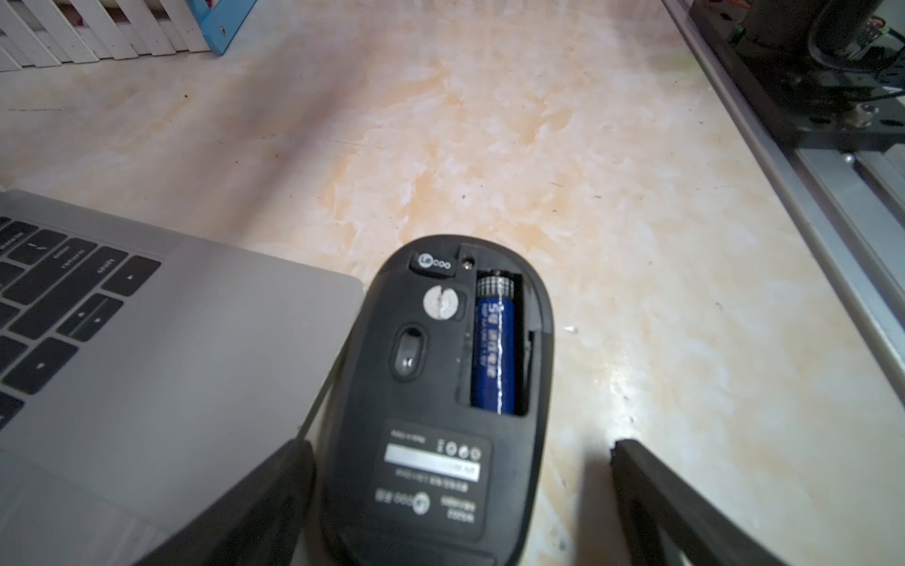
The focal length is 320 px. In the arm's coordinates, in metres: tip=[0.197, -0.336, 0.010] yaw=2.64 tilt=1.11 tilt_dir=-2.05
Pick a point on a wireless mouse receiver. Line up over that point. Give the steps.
Wireless mouse receiver: at (436, 265)
Spot straight below the gripper: (457, 459)
Gap right in the picture ≈ -0.004 m
Gap up in the picture ≈ 0.045 m
Picture right, in the arm's axes = (cos(yaw), sin(yaw)) = (cos(2.64), sin(2.64)) = (-0.877, 0.481)
Picture up, in the arm's axes = (-sin(yaw), cos(yaw)) = (-0.481, -0.877)
Move = gap right * picture right + gap up * picture up = -0.004 * (-0.877, 0.481) + 0.045 * (-0.481, -0.877) = (-0.018, -0.041) m
New position = tip + move = (0.197, -0.336) + (-0.018, -0.041) = (0.179, -0.377) m
Length of the move = sqrt((-0.018)^2 + (-0.041)^2) = 0.045 m
Lined up before the move (within 0.02 m)? 0.045 >= 0.02, so no
